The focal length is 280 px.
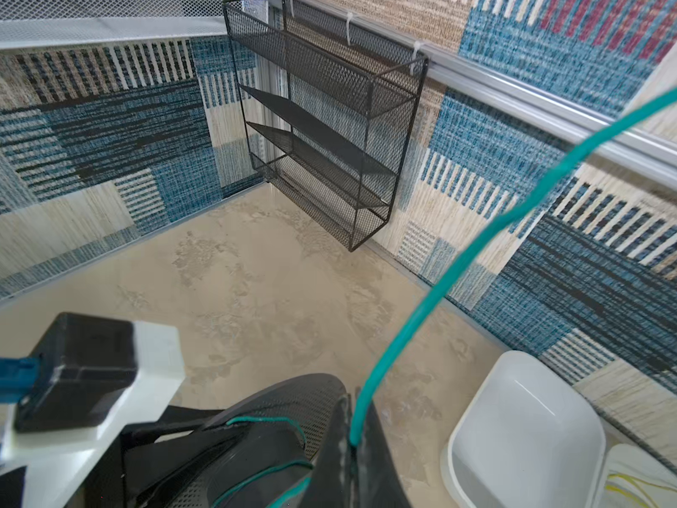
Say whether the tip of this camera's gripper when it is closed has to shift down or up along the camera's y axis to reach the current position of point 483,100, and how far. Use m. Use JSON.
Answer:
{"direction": "up", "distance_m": 0.236}

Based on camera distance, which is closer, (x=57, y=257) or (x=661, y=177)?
(x=661, y=177)

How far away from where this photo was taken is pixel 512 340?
0.561 m

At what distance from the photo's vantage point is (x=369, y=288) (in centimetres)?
60.1

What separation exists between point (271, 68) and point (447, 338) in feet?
2.196

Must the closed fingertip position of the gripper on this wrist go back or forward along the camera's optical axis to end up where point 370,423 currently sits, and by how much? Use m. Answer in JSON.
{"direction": "back", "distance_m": 0.017}

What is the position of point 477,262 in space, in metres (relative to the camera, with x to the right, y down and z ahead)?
(0.271, 0.016, 0.539)

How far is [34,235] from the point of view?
0.549m

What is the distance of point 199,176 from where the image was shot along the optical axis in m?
0.716

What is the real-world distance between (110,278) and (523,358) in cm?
75.1

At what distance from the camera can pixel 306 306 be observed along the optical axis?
56.1cm

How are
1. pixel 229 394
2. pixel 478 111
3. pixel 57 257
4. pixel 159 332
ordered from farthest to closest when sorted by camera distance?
pixel 57 257
pixel 229 394
pixel 478 111
pixel 159 332

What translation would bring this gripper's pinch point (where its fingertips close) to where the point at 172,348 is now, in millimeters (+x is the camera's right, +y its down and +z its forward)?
(-81, -8, 42)

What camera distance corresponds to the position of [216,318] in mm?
528

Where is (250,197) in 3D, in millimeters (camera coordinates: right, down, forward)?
(-225, -138, 752)

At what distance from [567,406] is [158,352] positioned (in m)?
0.573

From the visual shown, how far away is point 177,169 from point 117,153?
4.54 inches

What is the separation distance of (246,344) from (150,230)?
405mm

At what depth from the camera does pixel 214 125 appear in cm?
67.5

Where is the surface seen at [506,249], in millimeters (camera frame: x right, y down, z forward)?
(297, -8, 486)

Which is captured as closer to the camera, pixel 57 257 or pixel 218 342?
pixel 218 342

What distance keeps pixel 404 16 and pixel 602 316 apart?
1.747 ft

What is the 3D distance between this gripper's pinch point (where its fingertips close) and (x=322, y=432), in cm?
16.7

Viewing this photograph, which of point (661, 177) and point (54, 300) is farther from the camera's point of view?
point (54, 300)

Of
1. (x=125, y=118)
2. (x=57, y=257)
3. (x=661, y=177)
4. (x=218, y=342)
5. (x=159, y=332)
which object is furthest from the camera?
(x=57, y=257)

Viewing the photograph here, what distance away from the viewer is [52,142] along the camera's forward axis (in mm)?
495

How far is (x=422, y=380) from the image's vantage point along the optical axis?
487 mm
